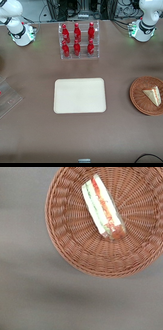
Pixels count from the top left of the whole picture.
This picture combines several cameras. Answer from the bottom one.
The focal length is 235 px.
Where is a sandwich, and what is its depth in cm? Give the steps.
Pixel: (104, 207)
Edges: (90, 214), (114, 203)
Span in the image = sqrt((114 - 90)^2 + (214 - 203)^2) = 26 px
Actual span ≈ 5.3 cm
Depth = focal length * actual span / span in the image = 235 * 5.3 / 26 = 47.9 cm
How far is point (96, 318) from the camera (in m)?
0.658
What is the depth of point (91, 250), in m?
0.582
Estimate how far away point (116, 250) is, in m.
0.582
